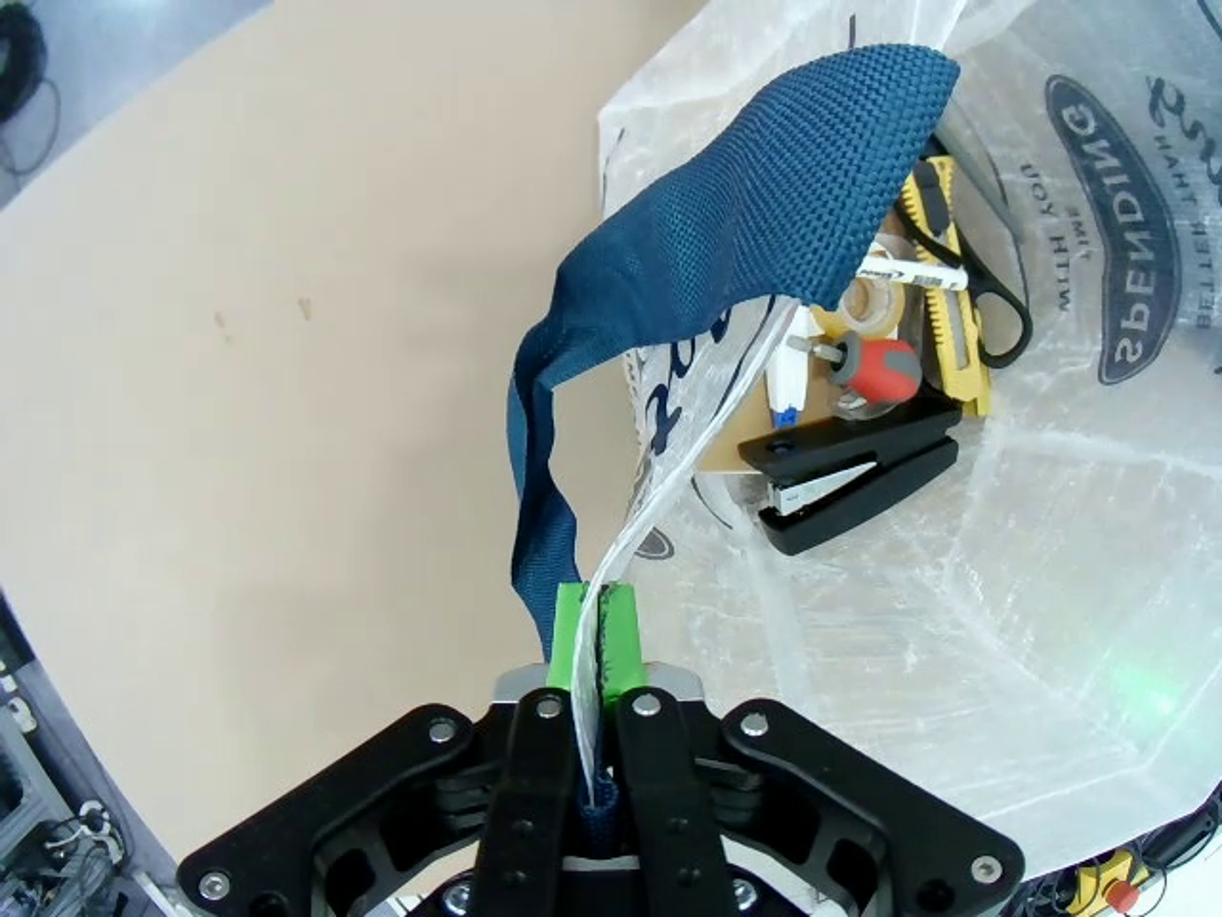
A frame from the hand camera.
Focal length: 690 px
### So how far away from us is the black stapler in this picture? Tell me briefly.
Looks like 32.5 centimeters.

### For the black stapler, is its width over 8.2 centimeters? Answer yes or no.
no

